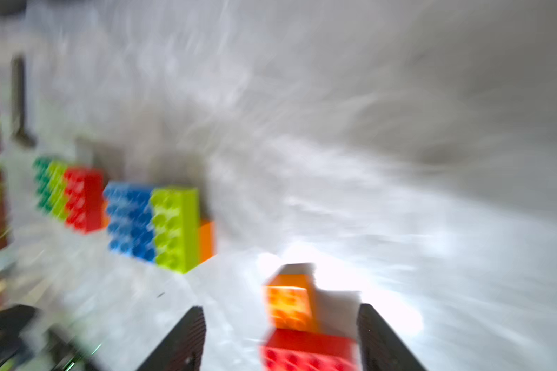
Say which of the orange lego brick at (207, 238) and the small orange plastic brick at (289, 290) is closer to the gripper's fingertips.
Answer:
small orange plastic brick
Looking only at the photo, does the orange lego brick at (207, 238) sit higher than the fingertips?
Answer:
yes
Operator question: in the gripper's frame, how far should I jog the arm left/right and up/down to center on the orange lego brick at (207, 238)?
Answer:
0.063 m left and 0.049 m down
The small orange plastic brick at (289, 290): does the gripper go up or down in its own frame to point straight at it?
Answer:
down
